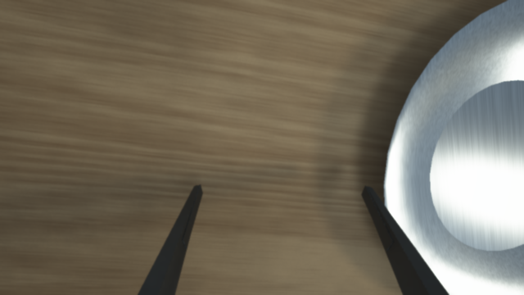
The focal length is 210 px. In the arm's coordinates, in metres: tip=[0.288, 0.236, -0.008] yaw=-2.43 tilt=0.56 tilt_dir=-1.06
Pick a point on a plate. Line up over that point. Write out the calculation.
Plate: pixel (466, 158)
Where the gripper would land: (277, 182)
Gap right in the image ≈ 0.121 m
Gap up in the image ≈ 0.013 m
Image right, in the arm's axes = (cos(yaw), sin(yaw)) = (cos(-2.43), sin(-2.43)) = (-0.757, -0.653)
Image up, in the arm's axes = (-sin(yaw), cos(yaw)) = (0.653, -0.757)
Move = gap right × image right + gap up × image up = 0.121 × (-0.757, -0.653) + 0.013 × (0.653, -0.757) = (-0.083, -0.089) m
New position = tip + move = (0.288, 0.236) + (-0.083, -0.089) = (0.205, 0.147) m
Distance to move = √((-0.083)² + (-0.089)²) = 0.122 m
Lined up before moving (within 0.02 m)? 0.122 ≥ 0.02, so no
